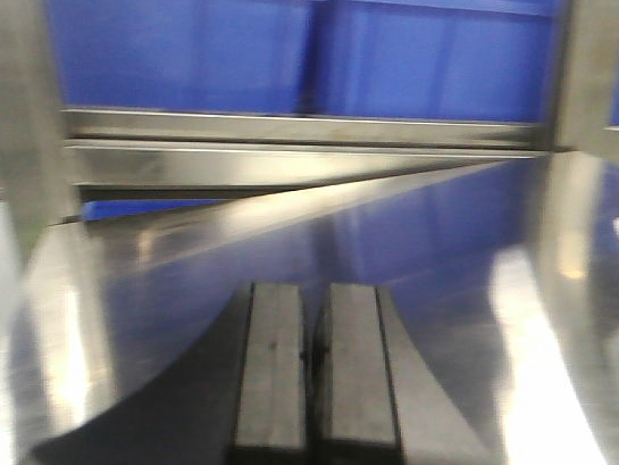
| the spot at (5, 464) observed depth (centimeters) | 28.1 |
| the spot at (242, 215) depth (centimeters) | 54.3 |
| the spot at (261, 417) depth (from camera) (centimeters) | 7.5 |
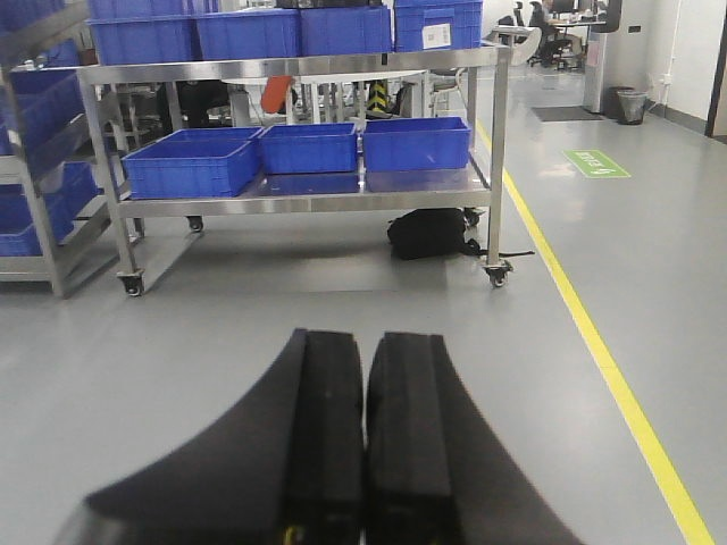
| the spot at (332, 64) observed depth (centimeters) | 184.3 |
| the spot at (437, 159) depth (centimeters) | 230.6 |
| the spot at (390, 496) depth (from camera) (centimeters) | 7.1 |
